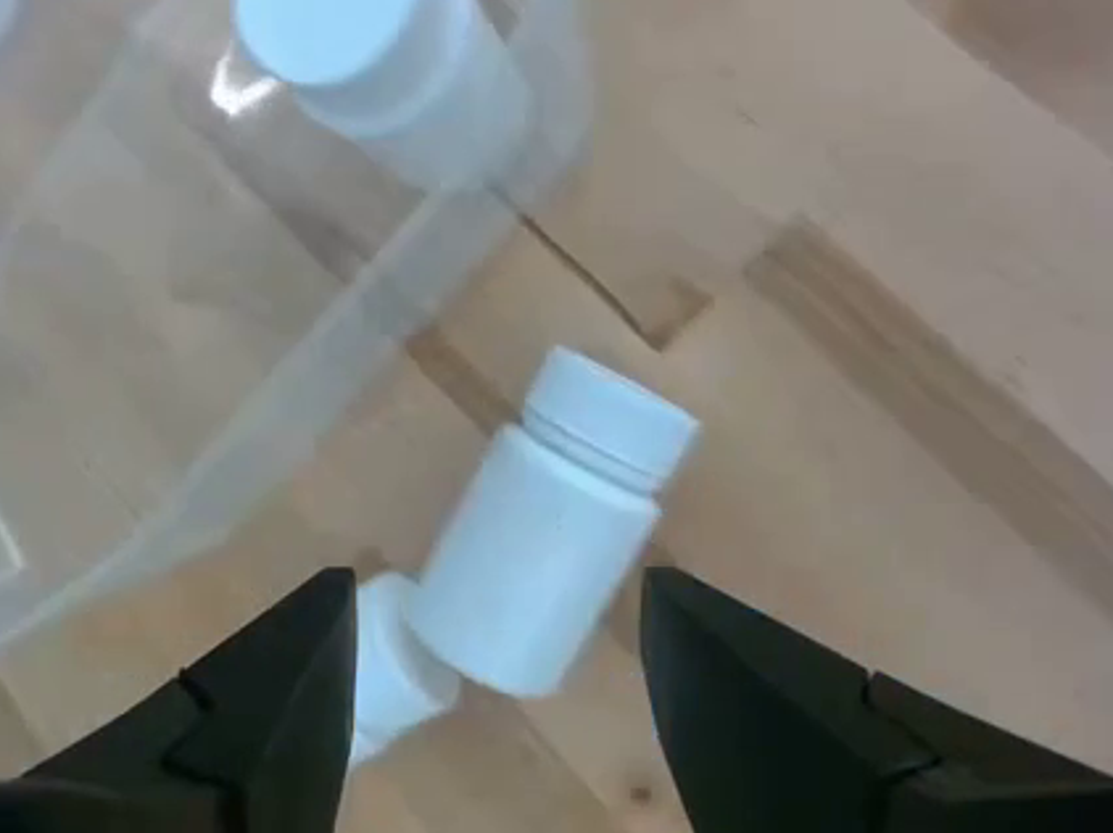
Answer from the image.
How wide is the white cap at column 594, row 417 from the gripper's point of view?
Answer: 0.7 in.
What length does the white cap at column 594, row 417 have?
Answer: 1.3 in.
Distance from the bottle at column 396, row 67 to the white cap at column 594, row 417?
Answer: 3.0 in.
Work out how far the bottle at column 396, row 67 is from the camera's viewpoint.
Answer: 5.9 in.
